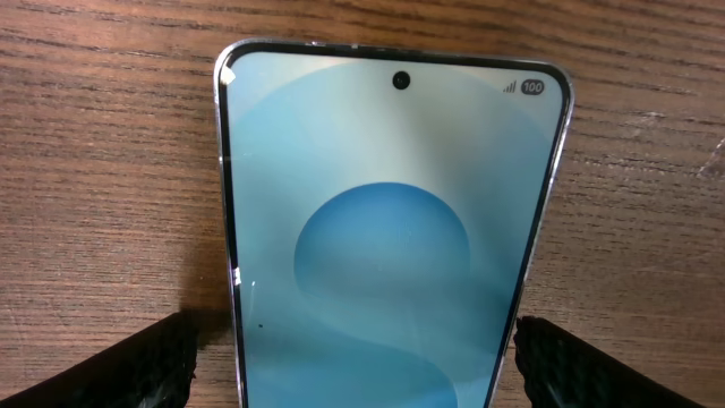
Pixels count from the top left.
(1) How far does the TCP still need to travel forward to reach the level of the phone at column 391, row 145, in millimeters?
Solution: 7 mm.
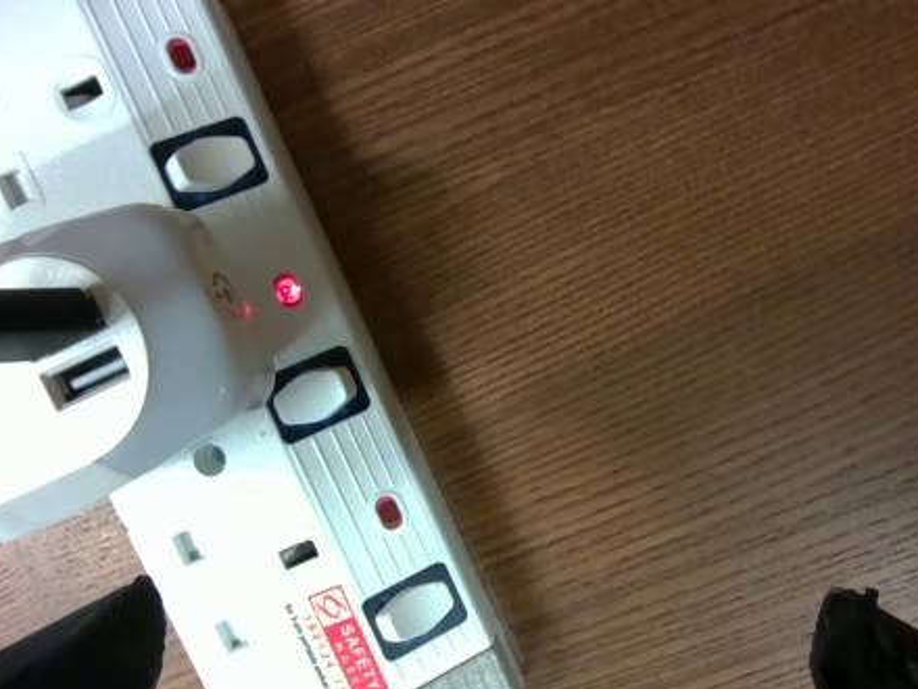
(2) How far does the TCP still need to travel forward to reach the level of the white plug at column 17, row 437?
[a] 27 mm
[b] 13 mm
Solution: [a]
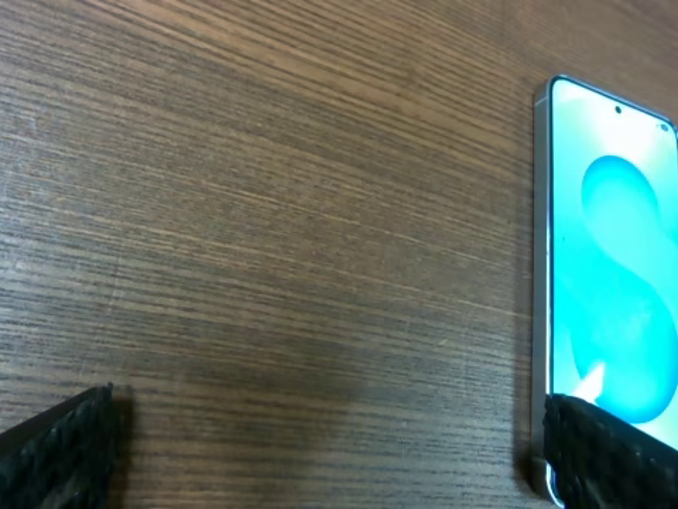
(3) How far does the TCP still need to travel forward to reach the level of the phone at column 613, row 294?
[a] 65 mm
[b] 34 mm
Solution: [a]
